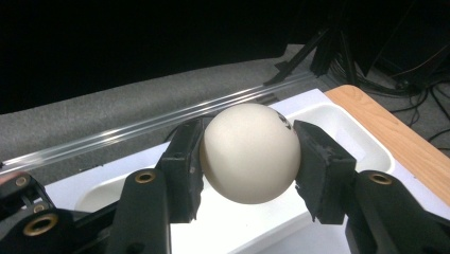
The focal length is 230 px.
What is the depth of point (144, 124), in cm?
120.4
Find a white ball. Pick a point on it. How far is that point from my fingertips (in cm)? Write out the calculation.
Where the fingertips would meet: pixel (242, 140), depth ≈ 11.2 cm
White ball: pixel (249, 152), depth ≈ 8.2 cm
Forward = object depth - fingertip depth = 8.2 - 11.2 = -3.0 cm
Right of the fingertips ≈ 0.0 cm
Down from the fingertips ≈ 0.3 cm
Distance = √(forward² + right² + down²) = √((-3.0)² + 0.0² + 0.3²) = 3.0 cm
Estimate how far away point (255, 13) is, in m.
1.107
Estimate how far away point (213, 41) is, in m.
1.152
